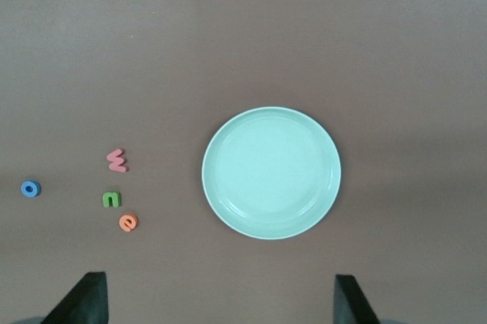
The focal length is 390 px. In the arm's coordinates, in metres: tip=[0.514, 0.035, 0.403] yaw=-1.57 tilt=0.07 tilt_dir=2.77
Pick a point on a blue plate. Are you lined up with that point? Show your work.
Blue plate: at (270, 175)
Going straight down, the gripper lands at: (247, 133)
Offset right in the picture: about 0.034 m
Offset up in the picture: about -0.064 m
Picture right, in the arm's axes = (cos(yaw), sin(yaw)) = (cos(-1.57), sin(-1.57)) = (0.001, -1.000)
Picture up, in the arm's axes = (-sin(yaw), cos(yaw)) = (1.000, 0.001)
Move = offset right * picture right + offset up * picture up = 0.034 * (0.001, -1.000) + (-0.064) * (1.000, 0.001) = (-0.064, -0.034) m
New position = tip + move = (0.514, 0.035) + (-0.064, -0.034) = (0.450, 0.001) m
Length of the move = sqrt((-0.064)^2 + (-0.034)^2) = 0.072 m
Lined up (within 0.02 m)? 0.072 >= 0.02, so no
